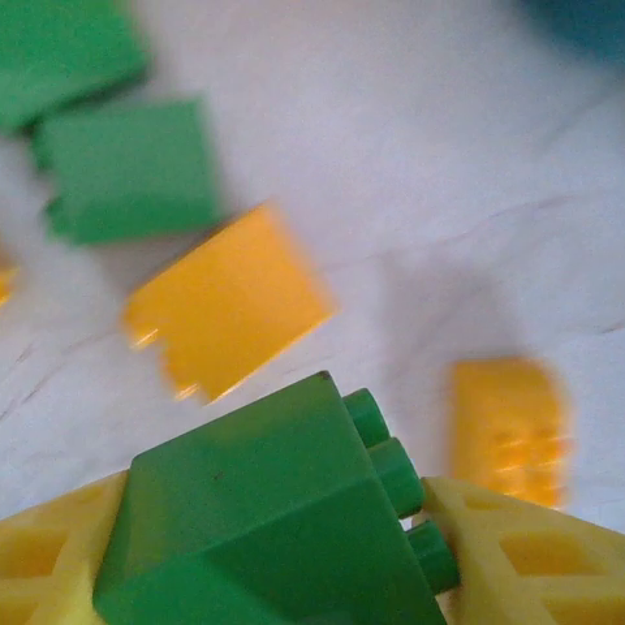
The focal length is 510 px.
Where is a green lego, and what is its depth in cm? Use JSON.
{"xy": [257, 517], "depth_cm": 6.7}
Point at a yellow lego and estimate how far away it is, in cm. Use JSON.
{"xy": [240, 298], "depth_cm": 11.7}
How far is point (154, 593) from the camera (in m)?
0.07
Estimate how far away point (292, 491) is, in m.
0.07
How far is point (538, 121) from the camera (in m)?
0.17
